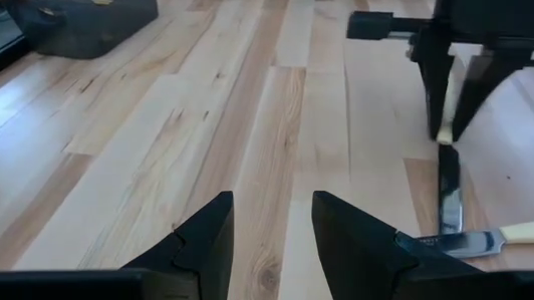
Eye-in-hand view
Query: In a left-right flipped copy of this image, is the silver blade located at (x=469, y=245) to the left or right of the gripper?
Result: left
Query: To get the dark grey bin located at (x=78, y=32) more centred, should the arm rotate the camera a bit left?
Result: yes
Query: If I flick the silver blade sideways toward whichever left-or-right border of the image is farthest, does it go right or left?
Result: left
